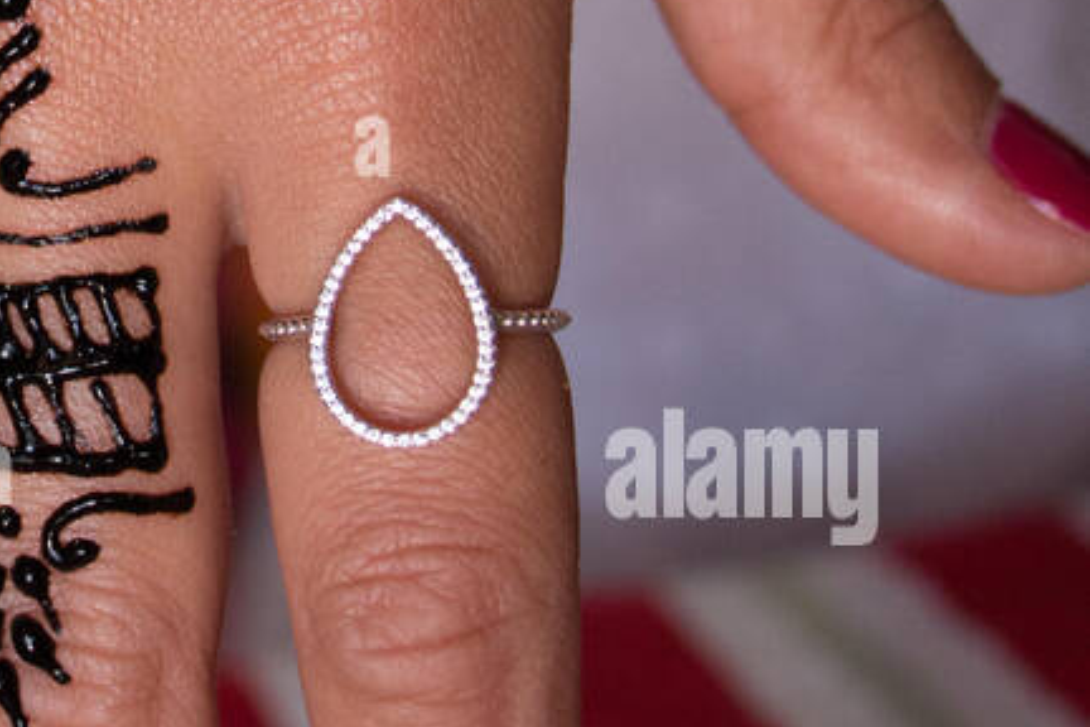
Input: Find the distance between the teardrop-shaped ring at (478,319) and the camera. Give it in inches.
Output: 10.3
Input: Find the distance between point (462,470) and the camera. Give it in inches.
Output: 10.4
Input: Find the distance between point (513,46) and the camera. Give it in inches.
Output: 10.4
Input: Find the distance between point (84,576) and the camera. Give it in inches.
Output: 10.6
